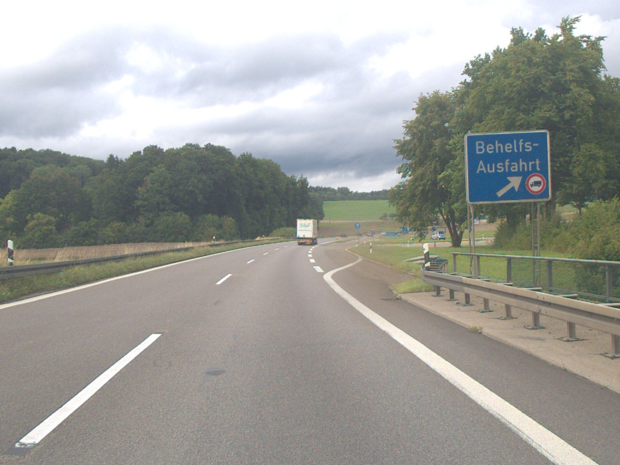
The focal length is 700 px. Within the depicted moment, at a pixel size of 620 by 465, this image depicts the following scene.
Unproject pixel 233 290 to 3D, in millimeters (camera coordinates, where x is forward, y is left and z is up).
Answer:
(19880, 2156, -1573)

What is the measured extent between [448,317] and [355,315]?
1826 mm

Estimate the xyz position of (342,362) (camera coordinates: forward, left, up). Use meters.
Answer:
(8.76, -0.40, -1.53)

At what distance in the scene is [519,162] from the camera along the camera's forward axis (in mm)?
21334

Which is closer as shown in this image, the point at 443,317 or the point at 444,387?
the point at 444,387

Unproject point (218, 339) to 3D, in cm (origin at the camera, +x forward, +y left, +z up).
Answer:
(1043, 136, -152)

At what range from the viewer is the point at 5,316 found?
1284 cm

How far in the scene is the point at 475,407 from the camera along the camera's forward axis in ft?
21.4

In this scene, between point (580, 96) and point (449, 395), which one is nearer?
point (449, 395)

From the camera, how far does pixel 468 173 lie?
21.2 m

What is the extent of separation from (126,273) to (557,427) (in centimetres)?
2316

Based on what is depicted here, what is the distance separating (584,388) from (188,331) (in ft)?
20.1

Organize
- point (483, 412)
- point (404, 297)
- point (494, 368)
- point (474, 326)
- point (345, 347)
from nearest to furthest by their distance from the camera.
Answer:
point (483, 412) < point (494, 368) < point (345, 347) < point (474, 326) < point (404, 297)

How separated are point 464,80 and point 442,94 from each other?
14603 mm

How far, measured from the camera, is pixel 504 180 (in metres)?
21.3

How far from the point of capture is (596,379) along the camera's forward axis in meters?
7.76

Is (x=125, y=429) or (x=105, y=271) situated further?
(x=105, y=271)

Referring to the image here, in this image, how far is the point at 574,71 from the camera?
4231cm

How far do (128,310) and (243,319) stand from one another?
2.75 m

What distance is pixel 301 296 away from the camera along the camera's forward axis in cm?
1859

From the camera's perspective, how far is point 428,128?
72.9 m

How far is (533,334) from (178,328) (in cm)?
556

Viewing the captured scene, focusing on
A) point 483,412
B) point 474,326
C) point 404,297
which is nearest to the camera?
point 483,412
